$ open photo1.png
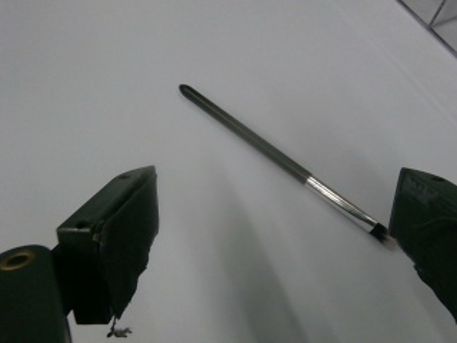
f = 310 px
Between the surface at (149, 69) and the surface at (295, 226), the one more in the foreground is the surface at (295, 226).
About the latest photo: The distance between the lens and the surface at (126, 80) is 212 millimeters.
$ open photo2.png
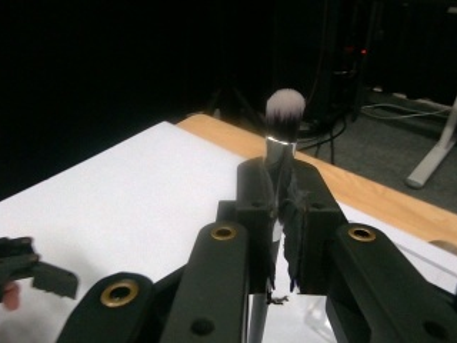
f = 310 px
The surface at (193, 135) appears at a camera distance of 617 millimeters.
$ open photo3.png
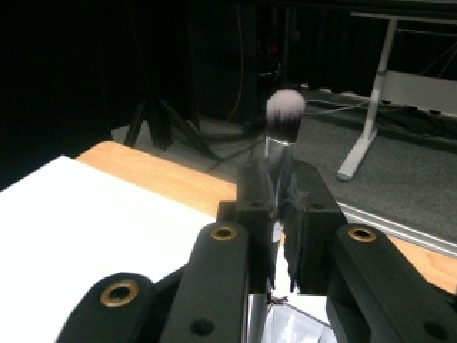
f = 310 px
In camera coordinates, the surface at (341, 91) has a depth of 2070 millimeters.
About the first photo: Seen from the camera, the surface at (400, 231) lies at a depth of 89 millimeters.
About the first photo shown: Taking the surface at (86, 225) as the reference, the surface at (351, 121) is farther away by 115 millimeters.
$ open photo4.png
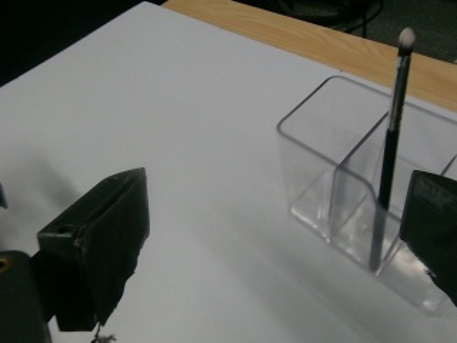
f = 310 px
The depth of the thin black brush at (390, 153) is 155 millimeters.
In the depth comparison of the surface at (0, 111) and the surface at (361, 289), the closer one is the surface at (361, 289).
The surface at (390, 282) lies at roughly 202 millimeters from the camera.
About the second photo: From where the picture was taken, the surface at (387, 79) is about 2013 millimeters away.
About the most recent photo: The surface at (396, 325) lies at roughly 196 millimeters from the camera.
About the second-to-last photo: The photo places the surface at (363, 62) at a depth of 1882 millimeters.
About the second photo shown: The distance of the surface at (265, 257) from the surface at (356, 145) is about 1744 millimeters.
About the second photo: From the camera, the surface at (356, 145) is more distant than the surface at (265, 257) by 1591 millimeters.
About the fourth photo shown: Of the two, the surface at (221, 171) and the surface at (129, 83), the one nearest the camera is the surface at (221, 171).
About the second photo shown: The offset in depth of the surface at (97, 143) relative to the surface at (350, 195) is 766 millimeters.
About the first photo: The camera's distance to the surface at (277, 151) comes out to 177 millimeters.
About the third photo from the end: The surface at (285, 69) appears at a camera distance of 1564 millimeters.
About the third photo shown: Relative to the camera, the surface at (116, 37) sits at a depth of 1418 millimeters.
